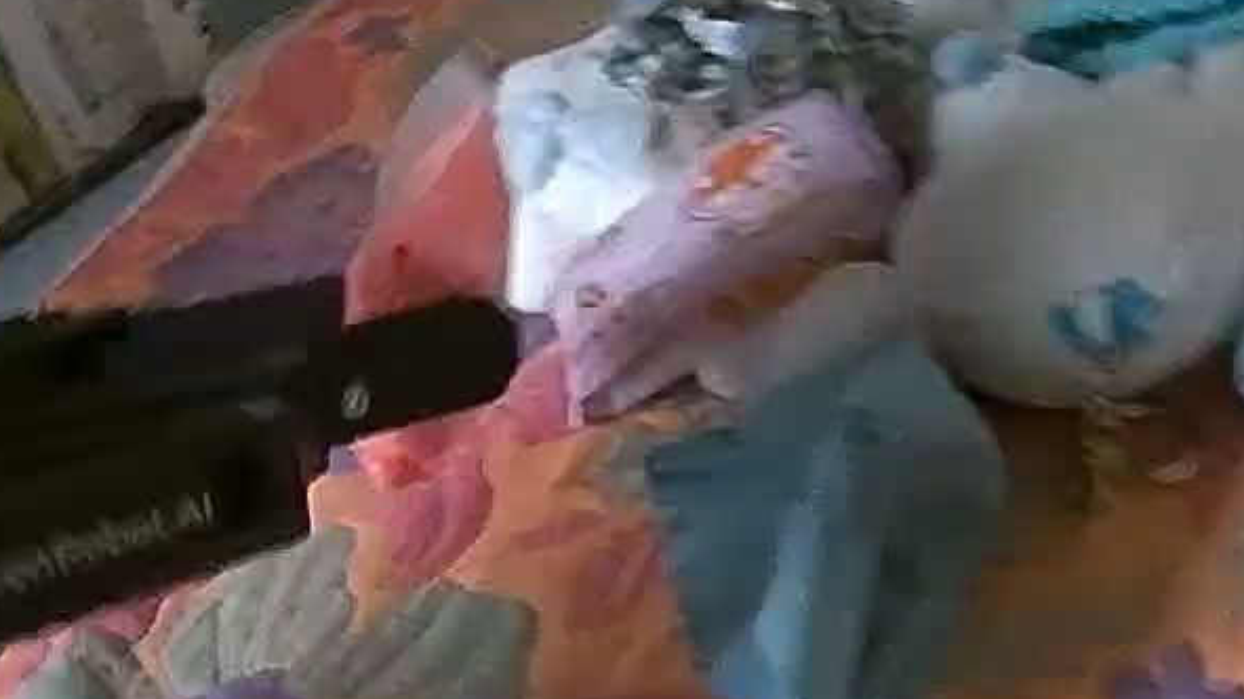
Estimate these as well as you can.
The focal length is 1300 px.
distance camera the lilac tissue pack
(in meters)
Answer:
About 0.274 m from the camera.
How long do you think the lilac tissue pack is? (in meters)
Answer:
About 0.086 m, I think.
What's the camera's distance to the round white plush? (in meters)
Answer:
0.210 m or so.
